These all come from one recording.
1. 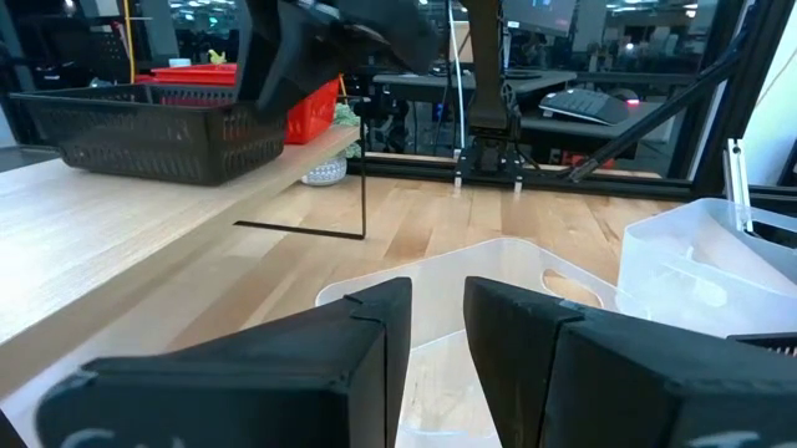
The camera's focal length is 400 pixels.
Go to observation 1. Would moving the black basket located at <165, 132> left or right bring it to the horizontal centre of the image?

Right

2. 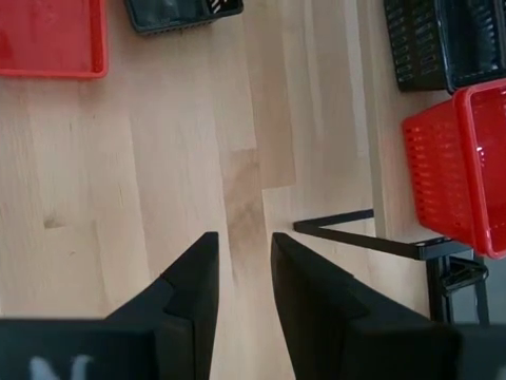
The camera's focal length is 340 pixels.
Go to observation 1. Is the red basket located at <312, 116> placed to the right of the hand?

Nope

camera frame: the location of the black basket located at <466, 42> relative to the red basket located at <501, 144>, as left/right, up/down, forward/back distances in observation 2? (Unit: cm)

3.9 centimetres left, 8.8 centimetres up, 0.9 centimetres back

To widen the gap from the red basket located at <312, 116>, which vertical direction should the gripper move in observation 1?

Down

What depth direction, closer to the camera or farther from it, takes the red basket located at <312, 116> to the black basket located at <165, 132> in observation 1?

Closer

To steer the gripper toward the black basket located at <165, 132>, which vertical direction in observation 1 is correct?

Up

